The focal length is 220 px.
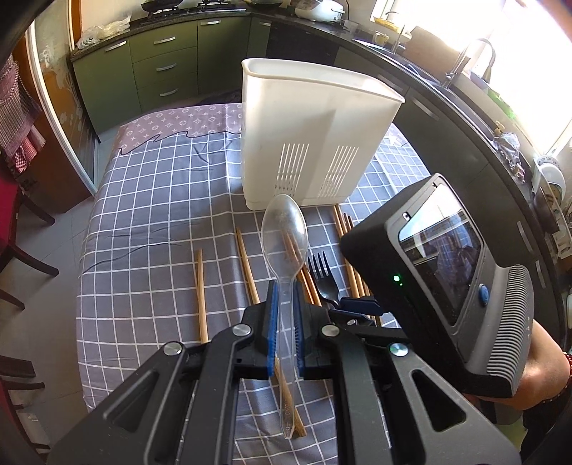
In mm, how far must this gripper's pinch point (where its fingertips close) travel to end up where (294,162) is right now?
119

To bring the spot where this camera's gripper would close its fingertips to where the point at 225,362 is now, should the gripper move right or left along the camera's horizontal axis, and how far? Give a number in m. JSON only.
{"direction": "left", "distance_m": 0.019}

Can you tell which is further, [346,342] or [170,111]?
[170,111]

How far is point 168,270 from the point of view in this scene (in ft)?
0.68

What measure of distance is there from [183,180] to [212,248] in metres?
0.11

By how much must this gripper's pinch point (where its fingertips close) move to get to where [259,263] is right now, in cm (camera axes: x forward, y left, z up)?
(10.1, 2.6, 0.4)

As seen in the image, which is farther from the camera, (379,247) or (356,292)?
(356,292)

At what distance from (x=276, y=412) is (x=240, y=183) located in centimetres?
26.7

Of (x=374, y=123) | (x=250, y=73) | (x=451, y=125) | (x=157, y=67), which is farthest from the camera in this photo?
(x=157, y=67)

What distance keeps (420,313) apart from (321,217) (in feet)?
0.68

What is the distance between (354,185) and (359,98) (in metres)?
0.12

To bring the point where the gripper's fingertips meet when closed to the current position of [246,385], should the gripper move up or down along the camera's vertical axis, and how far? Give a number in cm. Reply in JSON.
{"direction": "down", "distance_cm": 10.7}

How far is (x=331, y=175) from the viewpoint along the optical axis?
22.0 cm

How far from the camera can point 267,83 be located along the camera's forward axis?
4.92 inches

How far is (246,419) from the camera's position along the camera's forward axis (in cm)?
15.2

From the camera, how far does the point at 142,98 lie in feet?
3.68

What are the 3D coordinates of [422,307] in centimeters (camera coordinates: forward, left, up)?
(6.8, -5.2, -2.8)

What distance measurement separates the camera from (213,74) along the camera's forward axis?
4.315ft

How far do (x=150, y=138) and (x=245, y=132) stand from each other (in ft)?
0.79

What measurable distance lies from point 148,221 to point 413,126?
0.90m

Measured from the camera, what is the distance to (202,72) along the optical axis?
1243 mm

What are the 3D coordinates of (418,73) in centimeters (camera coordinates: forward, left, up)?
(69.7, -64.7, 77.6)

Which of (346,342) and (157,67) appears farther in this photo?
(157,67)

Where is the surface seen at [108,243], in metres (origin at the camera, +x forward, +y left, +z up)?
(0.204, 0.214, -0.011)

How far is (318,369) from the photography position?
6.6 cm

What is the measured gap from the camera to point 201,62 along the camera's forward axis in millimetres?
1158

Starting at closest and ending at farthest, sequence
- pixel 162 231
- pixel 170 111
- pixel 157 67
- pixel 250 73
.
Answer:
1. pixel 250 73
2. pixel 162 231
3. pixel 170 111
4. pixel 157 67
